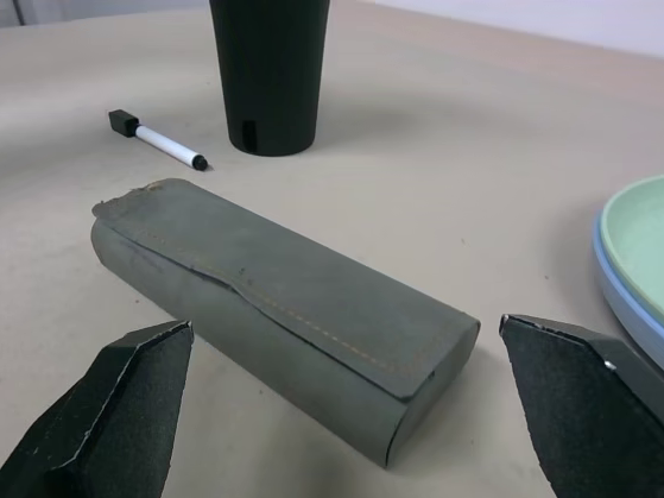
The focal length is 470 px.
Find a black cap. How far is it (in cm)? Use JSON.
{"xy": [124, 121], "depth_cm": 31.5}
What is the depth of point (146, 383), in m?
0.078
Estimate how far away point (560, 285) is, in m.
0.201
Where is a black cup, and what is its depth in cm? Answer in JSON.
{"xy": [271, 41], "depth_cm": 25.0}
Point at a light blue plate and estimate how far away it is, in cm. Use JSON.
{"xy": [649, 333], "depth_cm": 15.3}
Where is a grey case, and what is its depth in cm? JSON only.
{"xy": [353, 345], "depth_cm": 13.4}
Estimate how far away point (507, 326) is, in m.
0.102
